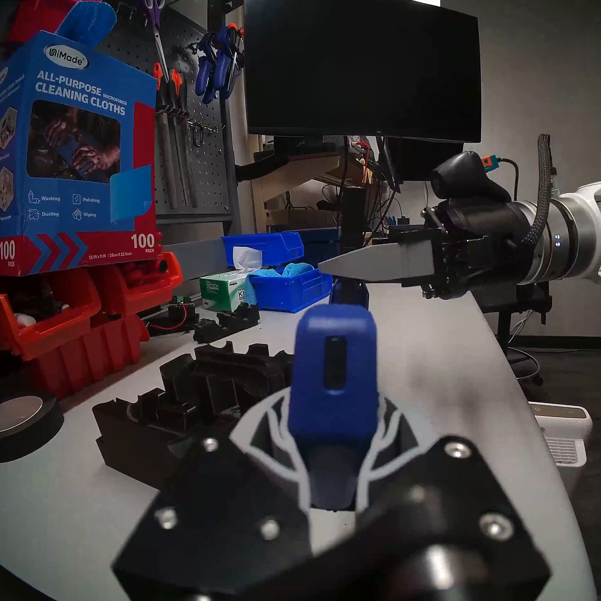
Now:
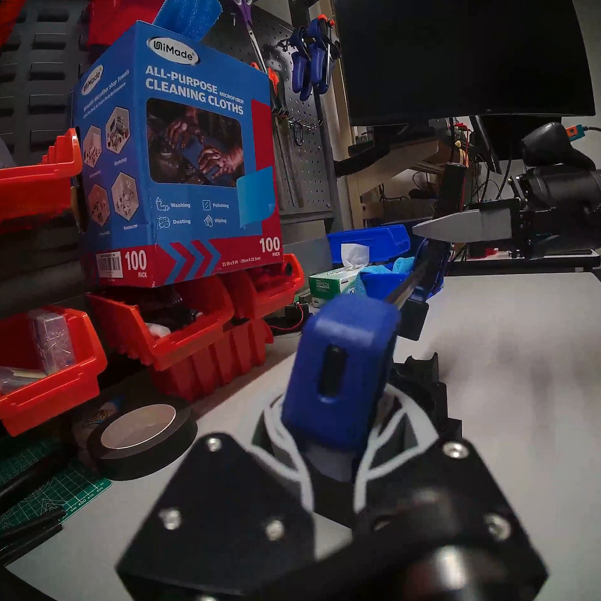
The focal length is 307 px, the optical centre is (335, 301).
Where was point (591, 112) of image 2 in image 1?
[479, 133]
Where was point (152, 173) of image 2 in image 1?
[28, 167]
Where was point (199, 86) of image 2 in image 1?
[83, 88]
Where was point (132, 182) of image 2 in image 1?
[10, 176]
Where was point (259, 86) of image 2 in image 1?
[147, 89]
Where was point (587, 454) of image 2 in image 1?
hidden
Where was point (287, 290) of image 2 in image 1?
[162, 287]
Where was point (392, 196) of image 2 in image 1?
[297, 205]
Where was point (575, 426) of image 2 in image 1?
hidden
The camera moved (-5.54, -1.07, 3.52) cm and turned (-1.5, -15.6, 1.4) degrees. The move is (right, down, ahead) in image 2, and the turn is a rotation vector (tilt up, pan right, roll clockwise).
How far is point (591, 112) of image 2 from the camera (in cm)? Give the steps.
Match in image 1: (479, 133)
Lens distortion: too large to triangulate
Estimated depth ~ 60.7 cm
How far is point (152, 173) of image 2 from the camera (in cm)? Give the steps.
Match in image 1: (28, 167)
Lens distortion: too large to triangulate
Estimated depth ~ 24.1 cm
